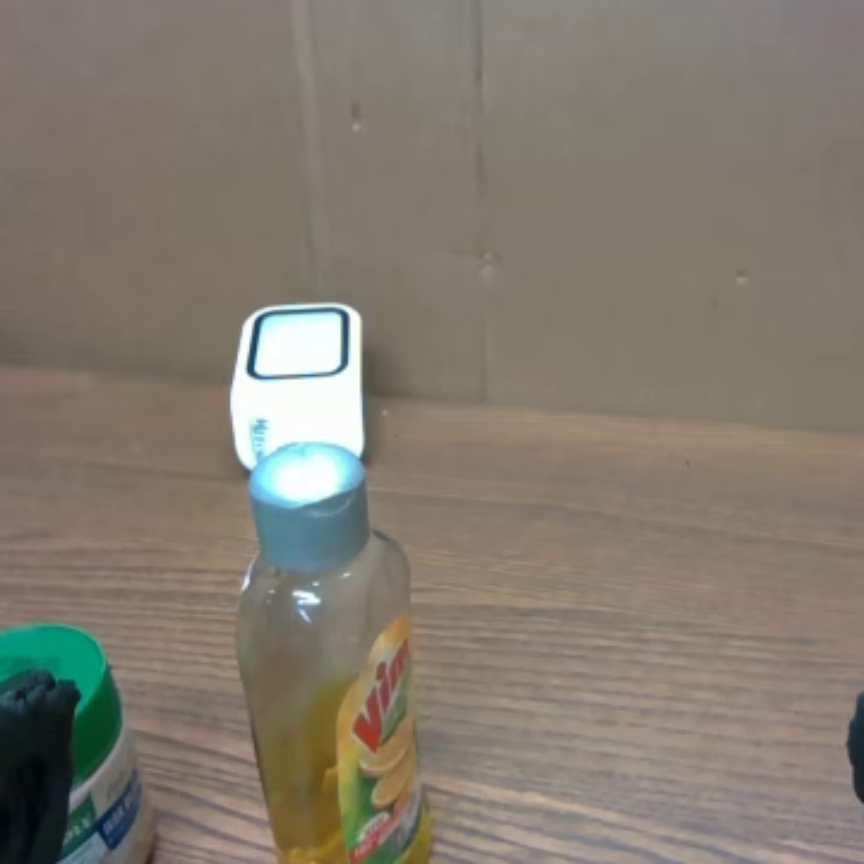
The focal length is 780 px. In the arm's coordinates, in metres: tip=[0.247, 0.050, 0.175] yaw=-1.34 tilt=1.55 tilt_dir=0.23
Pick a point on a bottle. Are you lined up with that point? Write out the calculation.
Bottle: at (325, 610)
Going straight down, the gripper lands: below the image
Error right in the image ~ -0.044 m
Error up in the image ~ 0.099 m
Image right, in the arm's axes = (cos(yaw), sin(yaw)) = (cos(-1.34), sin(-1.34)) = (0.229, -0.973)
Image up, in the arm's axes = (-sin(yaw), cos(yaw)) = (0.973, 0.229)
Move = error right * image right + error up * image up = -0.044 * (0.229, -0.973) + 0.099 * (0.973, 0.229) = (0.086, 0.065) m
Goal = tip + move = (0.247, 0.050) + (0.086, 0.065) = (0.333, 0.115) m
Distance to move = sqrt(0.086**2 + 0.065**2) = 0.108 m
Lined up (within 0.02 m)? 0.108 >= 0.02, so no
